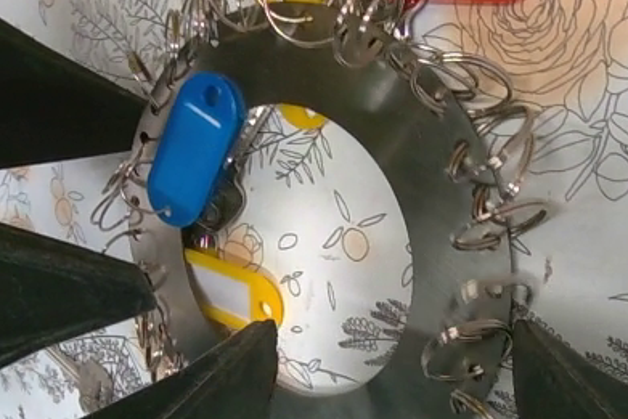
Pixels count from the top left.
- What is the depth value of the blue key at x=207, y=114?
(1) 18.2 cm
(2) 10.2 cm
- 1
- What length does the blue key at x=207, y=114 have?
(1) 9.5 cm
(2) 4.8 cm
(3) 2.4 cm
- 2
